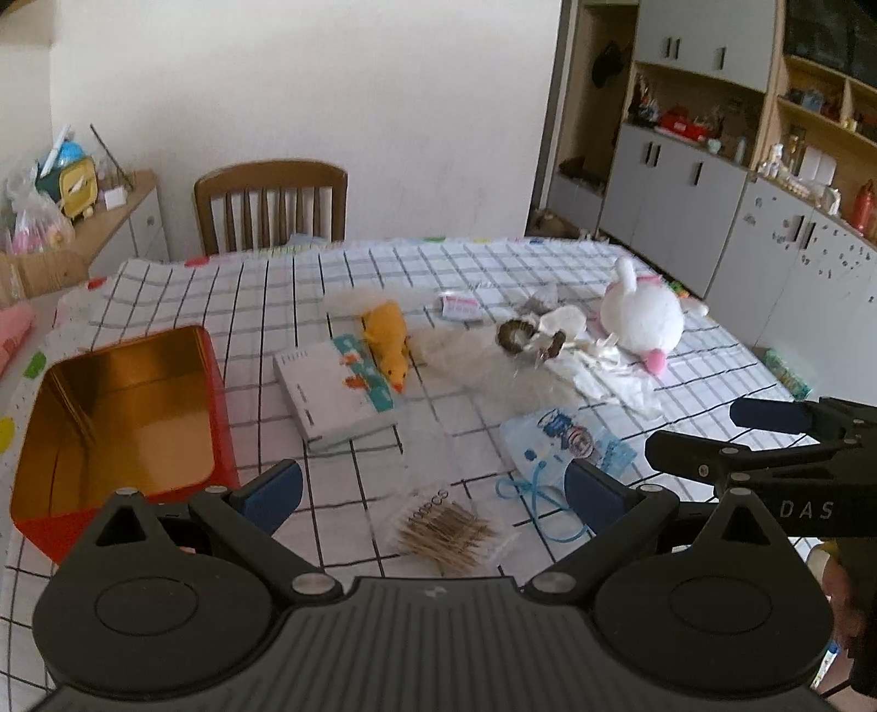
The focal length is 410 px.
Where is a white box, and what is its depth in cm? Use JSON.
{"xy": [339, 396], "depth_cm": 33.5}
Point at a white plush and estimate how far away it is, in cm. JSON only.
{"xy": [641, 310], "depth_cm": 42.4}
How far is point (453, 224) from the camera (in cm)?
140.9
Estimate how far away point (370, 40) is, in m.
0.904
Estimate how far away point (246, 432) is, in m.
0.322
